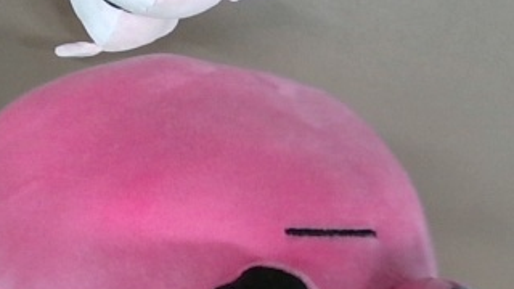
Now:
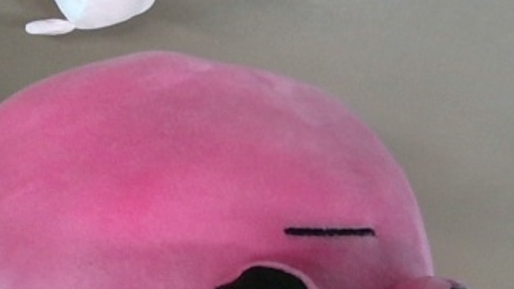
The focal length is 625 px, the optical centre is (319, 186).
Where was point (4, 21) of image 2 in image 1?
[32, 43]
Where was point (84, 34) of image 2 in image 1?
[109, 55]
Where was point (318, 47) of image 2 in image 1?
[333, 66]
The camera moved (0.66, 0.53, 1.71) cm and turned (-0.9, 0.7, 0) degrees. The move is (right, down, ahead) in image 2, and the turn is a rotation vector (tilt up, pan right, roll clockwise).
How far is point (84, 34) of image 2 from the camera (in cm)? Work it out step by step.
In image 1: (109, 55)
Lens distortion: small
Without the rotation = (109, 55) rotated by (0.9, -0.7, 0) degrees = (100, 44)
Shift in x = 100 − 84 = 16 px
Pixels from centre = 100 − 319 = -219 px
Depth = (focal length × move right − pixels from centre × move ahead) ÷ shift = (625 × 0.66 − (-219) × 1.71) ÷ 16 = (412.5 − (-374.49)) ÷ 16 = 786.99 ÷ 16 = 49.2 cm
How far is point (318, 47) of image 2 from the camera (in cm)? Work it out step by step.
In image 1: (333, 66)
Lens distortion: small
Without the rotation = (333, 66) rotated by (0.9, -0.7, 0) degrees = (325, 56)
Shift in y = 56 − 47 = 9 px, too small to triangulate
Depth ≈ 58.2 cm
